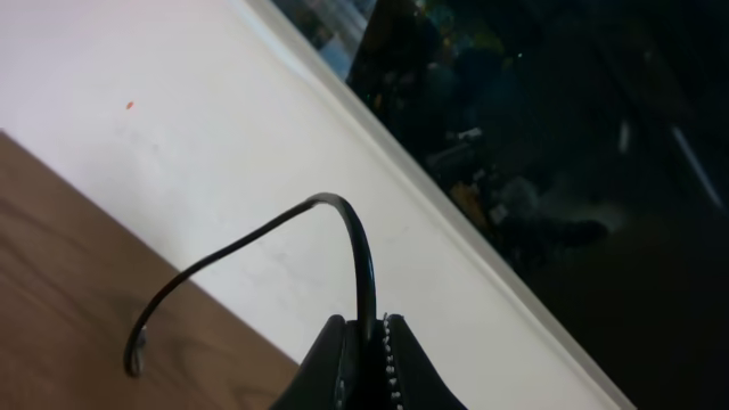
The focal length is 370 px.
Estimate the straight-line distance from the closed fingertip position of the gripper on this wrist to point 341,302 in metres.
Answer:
0.498

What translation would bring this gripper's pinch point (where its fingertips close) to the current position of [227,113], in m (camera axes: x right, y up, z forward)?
(-0.175, 0.150, 0.369)

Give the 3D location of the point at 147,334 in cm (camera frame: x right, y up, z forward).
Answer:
(-28.7, -16.8, 47.9)

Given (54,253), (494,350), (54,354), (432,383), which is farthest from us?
(494,350)

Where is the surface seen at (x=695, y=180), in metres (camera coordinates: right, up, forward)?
(0.577, 0.044, 0.644)

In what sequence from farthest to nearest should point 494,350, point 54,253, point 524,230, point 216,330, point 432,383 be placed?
point 524,230 > point 494,350 > point 216,330 > point 54,253 > point 432,383

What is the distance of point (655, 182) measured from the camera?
65.3 centimetres

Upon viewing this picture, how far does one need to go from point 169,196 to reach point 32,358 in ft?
0.755

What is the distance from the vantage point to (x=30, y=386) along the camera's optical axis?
1.195 ft

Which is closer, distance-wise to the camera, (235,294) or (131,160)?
(131,160)

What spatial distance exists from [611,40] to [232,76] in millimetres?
572

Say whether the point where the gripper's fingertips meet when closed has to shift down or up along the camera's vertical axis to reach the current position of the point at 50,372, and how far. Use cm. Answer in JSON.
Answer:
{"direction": "down", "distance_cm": 14.1}

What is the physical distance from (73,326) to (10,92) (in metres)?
0.311

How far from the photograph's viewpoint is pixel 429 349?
60.8 cm

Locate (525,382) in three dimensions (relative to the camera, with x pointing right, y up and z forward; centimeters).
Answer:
(27.0, -30.1, 62.6)

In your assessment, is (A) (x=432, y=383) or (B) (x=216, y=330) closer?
(A) (x=432, y=383)

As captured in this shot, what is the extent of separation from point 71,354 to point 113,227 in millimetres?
189

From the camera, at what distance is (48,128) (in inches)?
19.17

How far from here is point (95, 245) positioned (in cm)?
49.5

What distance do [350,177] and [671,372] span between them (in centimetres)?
84.9

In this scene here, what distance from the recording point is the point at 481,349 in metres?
0.601

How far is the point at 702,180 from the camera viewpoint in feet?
2.107

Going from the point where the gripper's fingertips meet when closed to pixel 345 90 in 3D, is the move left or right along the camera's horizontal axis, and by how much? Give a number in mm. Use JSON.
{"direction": "left", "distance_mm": 26}

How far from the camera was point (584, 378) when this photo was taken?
619mm

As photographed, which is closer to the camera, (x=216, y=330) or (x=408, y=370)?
(x=408, y=370)

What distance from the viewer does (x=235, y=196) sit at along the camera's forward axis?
51.2 cm

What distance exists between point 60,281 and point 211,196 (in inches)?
7.78
